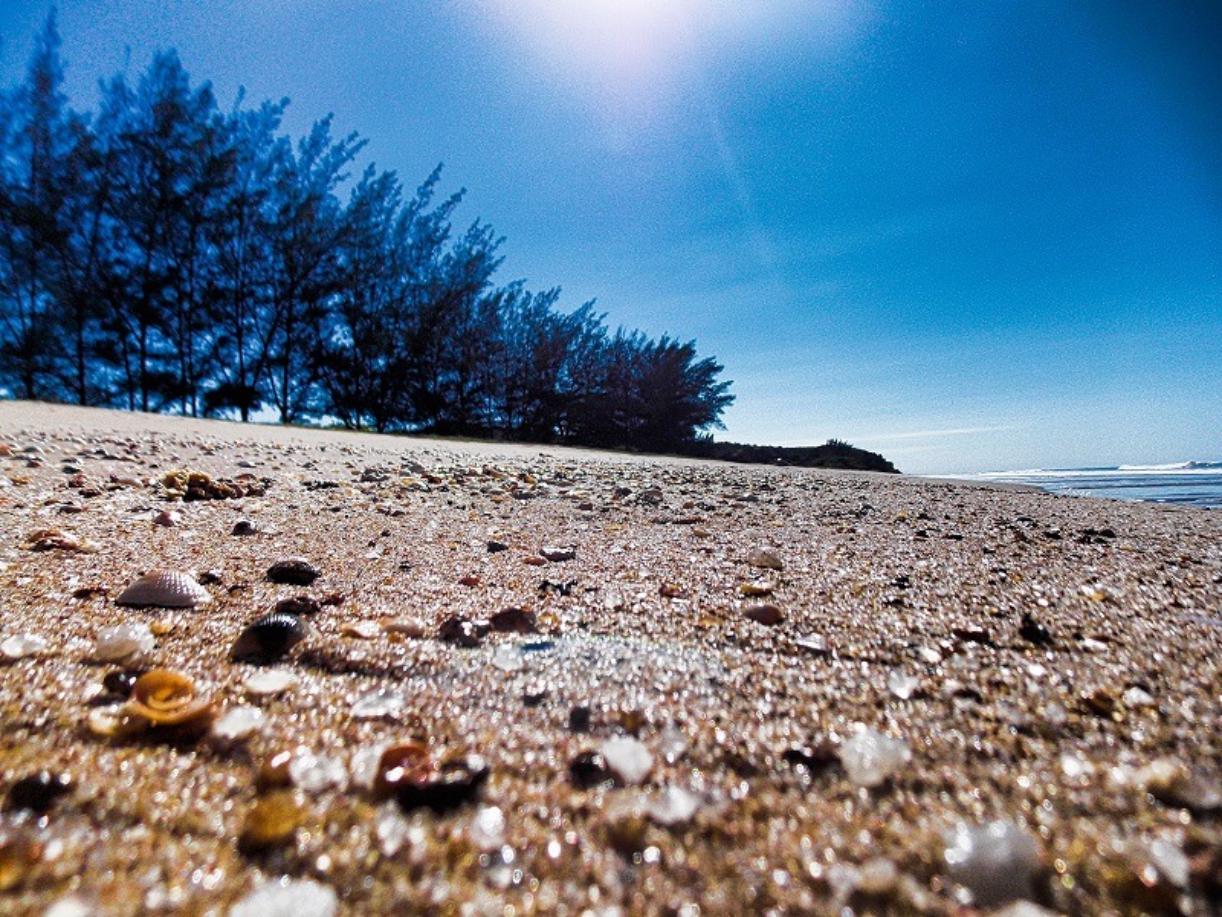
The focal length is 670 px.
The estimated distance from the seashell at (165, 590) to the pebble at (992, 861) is 15 cm.
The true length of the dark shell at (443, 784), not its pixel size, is 1 cm.
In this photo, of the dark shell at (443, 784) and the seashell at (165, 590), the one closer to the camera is the dark shell.
